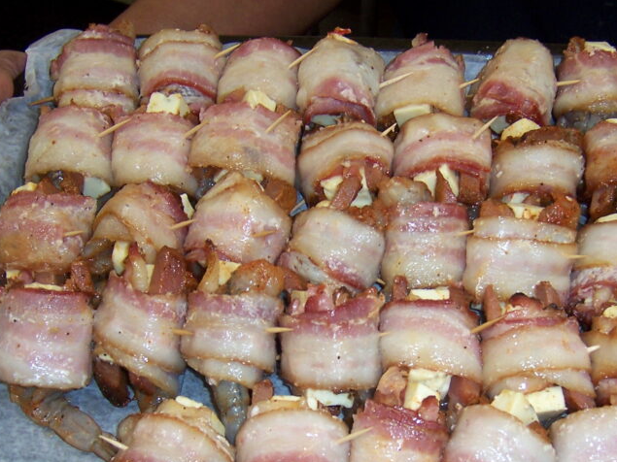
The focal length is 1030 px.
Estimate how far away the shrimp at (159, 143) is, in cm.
56.4
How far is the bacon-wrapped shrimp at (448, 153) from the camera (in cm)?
56.4
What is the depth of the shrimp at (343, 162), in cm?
56.0
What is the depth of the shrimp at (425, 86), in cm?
56.4
